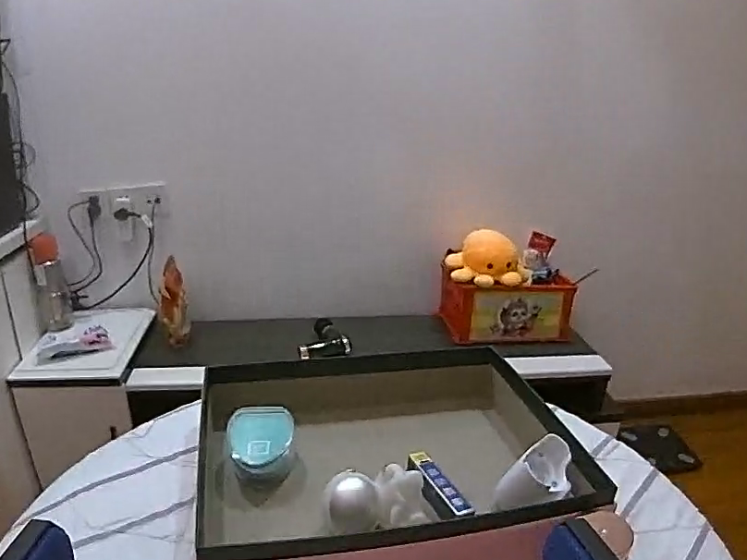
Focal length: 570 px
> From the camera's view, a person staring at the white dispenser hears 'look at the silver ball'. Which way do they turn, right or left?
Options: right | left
left
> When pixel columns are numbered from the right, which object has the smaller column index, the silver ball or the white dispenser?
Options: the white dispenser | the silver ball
the white dispenser
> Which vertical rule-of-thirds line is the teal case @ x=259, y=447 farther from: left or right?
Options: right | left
right
